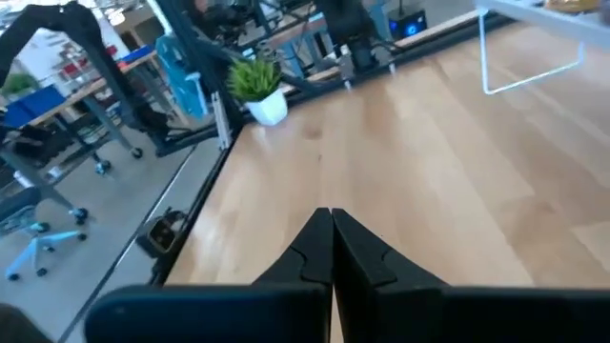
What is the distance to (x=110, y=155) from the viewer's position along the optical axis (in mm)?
4639

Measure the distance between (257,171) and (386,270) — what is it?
0.54 meters

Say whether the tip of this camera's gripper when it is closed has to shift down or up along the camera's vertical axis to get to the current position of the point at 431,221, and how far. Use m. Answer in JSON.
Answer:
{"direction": "down", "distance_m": 0.036}

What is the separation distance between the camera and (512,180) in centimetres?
33.0

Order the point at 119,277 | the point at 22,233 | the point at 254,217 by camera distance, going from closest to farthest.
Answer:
the point at 254,217
the point at 119,277
the point at 22,233

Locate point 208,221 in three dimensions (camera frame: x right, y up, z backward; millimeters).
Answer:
(-161, -85, -523)

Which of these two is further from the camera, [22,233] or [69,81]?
[69,81]

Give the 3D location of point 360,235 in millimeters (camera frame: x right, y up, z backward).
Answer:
(15, -17, -83)

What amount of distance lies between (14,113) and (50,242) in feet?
4.46

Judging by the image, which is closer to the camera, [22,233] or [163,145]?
[163,145]

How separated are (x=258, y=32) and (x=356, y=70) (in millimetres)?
1559

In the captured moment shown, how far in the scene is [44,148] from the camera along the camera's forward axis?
3.31 metres

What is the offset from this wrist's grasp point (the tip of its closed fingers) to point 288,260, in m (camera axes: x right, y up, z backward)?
(-0.014, -0.001, 0.041)

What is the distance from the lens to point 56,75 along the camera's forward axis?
11.714 feet

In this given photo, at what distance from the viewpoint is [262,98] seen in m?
0.71

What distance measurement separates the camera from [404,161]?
1.414 ft

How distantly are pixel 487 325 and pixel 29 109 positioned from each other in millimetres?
4265

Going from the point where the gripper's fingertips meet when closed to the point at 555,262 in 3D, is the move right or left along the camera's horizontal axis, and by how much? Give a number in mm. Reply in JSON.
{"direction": "right", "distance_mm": 193}

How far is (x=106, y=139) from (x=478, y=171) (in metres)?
4.49

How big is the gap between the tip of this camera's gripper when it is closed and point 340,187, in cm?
33.8

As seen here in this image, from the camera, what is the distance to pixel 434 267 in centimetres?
28.9

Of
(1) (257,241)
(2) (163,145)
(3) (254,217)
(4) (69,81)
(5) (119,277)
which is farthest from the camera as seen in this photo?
(4) (69,81)

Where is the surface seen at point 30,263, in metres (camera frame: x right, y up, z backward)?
(-2.492, -0.841, -2.797)

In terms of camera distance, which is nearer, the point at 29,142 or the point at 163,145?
the point at 163,145

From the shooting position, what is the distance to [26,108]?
10.299 ft

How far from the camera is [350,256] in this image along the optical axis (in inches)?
2.95

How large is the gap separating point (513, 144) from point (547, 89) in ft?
0.43
